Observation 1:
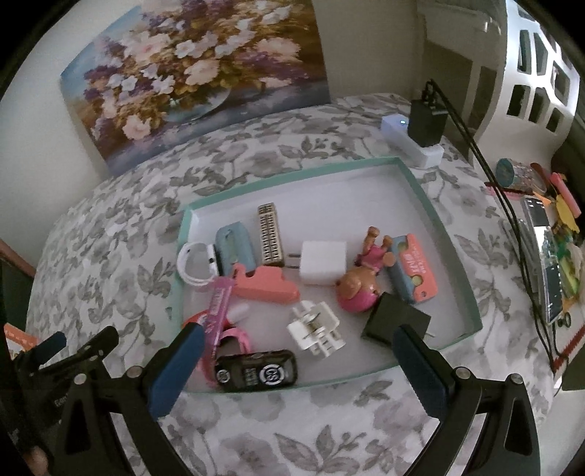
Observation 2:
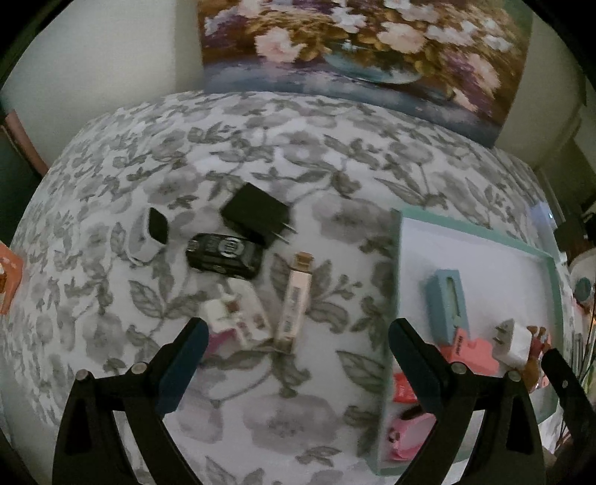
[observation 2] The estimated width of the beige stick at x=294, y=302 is 0.7 inches.
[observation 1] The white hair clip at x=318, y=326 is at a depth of 6.4 inches.
